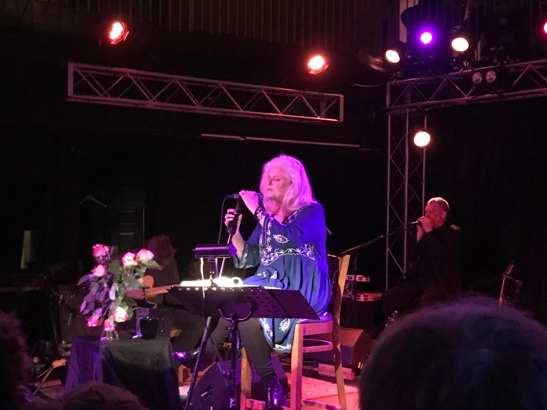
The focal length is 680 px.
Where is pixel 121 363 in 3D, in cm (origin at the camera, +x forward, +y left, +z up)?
(339, 76, -80)

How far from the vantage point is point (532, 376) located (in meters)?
0.57

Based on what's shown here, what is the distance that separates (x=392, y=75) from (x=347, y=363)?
3.31 meters

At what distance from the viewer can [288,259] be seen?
11.6ft

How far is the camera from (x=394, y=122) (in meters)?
7.32

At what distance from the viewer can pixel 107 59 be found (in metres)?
6.03

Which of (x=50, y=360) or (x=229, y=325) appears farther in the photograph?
(x=50, y=360)

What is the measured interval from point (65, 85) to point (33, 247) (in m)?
1.63

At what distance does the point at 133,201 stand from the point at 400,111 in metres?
2.91

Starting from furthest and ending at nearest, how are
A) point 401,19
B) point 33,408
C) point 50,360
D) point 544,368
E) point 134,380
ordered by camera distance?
point 401,19 → point 50,360 → point 134,380 → point 33,408 → point 544,368

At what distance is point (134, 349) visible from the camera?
3.44m

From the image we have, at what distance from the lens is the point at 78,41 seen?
19.3 feet

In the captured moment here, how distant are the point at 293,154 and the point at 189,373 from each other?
114 inches

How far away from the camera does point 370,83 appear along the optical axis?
750 centimetres

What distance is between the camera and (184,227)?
6.88 m

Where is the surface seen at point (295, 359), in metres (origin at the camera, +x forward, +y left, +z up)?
(3.43, -0.11, -0.78)

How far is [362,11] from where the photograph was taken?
7945mm

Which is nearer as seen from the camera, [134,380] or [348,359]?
[134,380]

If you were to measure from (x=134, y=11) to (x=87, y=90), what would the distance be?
3.22 feet

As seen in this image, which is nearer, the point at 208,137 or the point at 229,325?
the point at 229,325

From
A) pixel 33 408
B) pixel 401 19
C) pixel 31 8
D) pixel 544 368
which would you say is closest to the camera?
pixel 544 368

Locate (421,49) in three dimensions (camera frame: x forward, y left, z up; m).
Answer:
(6.36, -1.39, 1.46)

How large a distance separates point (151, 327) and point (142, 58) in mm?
3429
